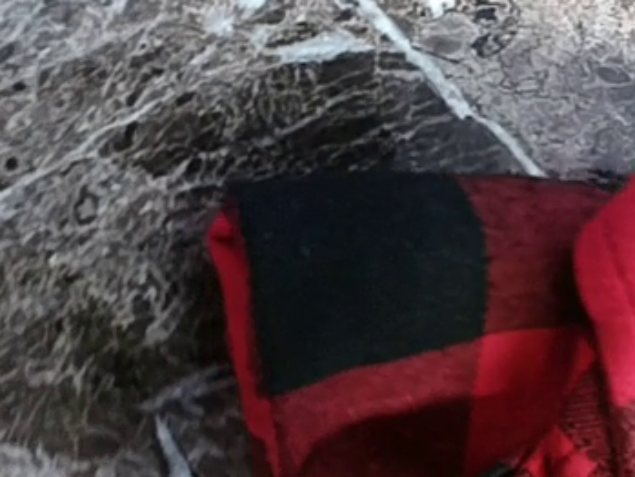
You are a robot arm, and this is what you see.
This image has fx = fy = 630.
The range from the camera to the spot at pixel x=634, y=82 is 16cm.
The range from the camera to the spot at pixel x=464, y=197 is 10cm.
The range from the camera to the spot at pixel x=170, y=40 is 10cm.
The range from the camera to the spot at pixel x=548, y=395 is 9cm.
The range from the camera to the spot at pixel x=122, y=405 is 9cm.
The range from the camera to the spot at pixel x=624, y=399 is 9cm.
